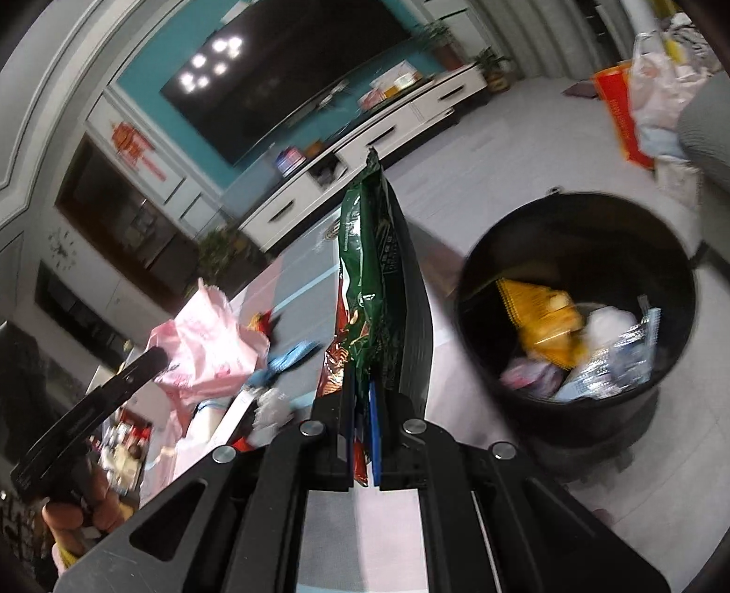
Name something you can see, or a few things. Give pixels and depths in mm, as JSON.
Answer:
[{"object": "pink bag", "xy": [209, 341], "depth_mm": 162}, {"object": "black bin", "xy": [578, 219], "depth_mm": 239}, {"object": "green packet", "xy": [368, 275], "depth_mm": 107}]

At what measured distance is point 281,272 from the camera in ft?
1.903

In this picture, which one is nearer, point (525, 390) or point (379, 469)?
point (379, 469)

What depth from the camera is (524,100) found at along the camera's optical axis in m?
1.382

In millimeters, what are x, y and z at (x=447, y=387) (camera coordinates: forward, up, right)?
(212, -72, 65)

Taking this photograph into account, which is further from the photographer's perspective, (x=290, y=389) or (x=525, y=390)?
(x=290, y=389)

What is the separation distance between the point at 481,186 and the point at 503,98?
1238mm

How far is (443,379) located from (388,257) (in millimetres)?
140

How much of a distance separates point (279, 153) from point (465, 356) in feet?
6.511

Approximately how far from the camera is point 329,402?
90 millimetres

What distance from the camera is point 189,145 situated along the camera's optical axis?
1678 millimetres

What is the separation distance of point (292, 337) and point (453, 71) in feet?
7.156

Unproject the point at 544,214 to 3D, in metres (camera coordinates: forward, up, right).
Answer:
(0.255, 0.088, 0.192)

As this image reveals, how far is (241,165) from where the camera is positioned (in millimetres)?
1880

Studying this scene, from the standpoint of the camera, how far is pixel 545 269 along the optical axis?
0.978ft

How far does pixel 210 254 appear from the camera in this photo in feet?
6.608

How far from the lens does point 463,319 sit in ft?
0.785

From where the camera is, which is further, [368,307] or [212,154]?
[212,154]
